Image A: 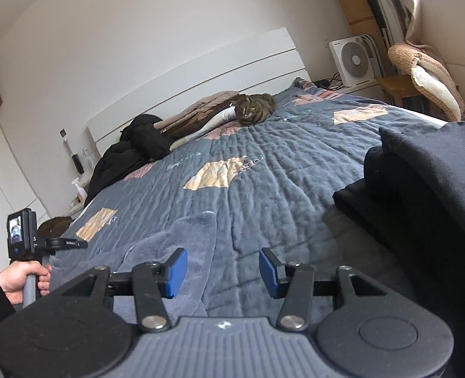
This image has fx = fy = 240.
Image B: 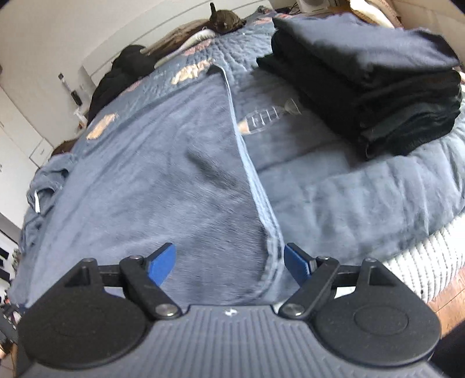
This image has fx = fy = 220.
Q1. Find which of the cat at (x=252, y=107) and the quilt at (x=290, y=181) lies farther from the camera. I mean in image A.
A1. the cat

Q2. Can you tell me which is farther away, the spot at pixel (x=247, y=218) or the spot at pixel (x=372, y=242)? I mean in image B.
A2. the spot at pixel (x=247, y=218)

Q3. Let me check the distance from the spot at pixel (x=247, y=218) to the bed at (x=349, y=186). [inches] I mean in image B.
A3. about 4.6 inches

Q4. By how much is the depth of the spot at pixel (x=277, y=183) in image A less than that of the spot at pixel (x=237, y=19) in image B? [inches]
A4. 23.3 inches

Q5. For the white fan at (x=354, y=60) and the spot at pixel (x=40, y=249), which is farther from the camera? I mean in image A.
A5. the white fan at (x=354, y=60)

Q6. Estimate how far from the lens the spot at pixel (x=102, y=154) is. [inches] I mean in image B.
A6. about 22.9 inches

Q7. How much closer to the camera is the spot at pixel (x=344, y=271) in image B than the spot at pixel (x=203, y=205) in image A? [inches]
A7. 19.8 inches

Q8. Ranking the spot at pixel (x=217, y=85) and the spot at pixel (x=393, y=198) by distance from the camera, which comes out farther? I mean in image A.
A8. the spot at pixel (x=217, y=85)

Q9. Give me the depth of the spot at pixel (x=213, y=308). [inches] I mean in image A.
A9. about 11.7 inches

